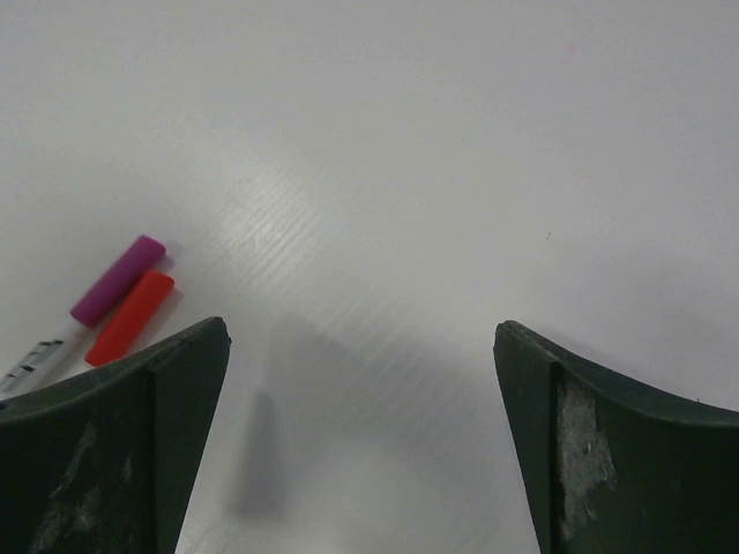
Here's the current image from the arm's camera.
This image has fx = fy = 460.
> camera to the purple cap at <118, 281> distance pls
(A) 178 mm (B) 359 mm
A
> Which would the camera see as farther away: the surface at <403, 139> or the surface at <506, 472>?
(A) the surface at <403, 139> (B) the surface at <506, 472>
A
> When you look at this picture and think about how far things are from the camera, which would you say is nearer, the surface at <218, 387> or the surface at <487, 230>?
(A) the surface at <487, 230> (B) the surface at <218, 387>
B
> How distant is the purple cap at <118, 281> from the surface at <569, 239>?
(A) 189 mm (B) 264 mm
A
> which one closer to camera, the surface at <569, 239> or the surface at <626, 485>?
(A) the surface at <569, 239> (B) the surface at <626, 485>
B
